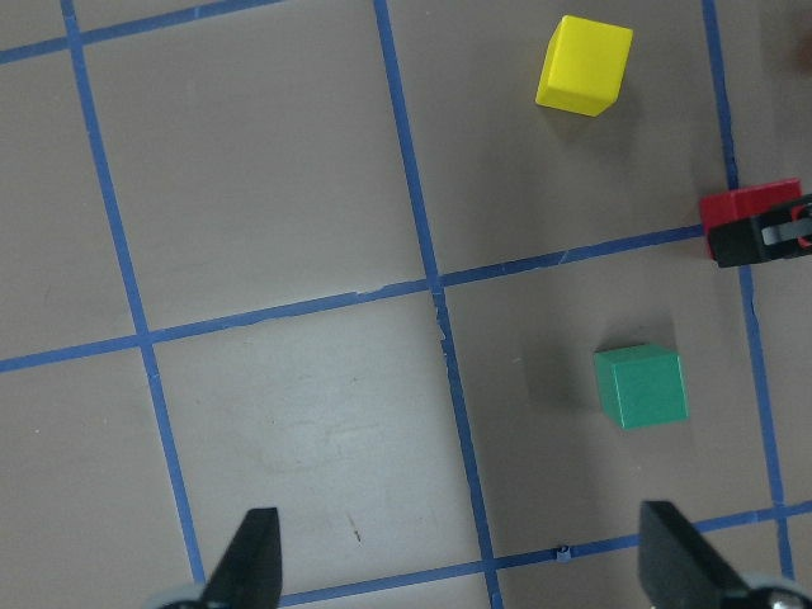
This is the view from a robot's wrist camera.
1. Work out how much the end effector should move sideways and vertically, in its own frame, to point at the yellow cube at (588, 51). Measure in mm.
106mm right, then 202mm up
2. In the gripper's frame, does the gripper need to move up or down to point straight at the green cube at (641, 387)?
down
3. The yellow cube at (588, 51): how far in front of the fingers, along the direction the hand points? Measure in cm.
26.3cm
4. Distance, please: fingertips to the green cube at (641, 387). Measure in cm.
30.4cm
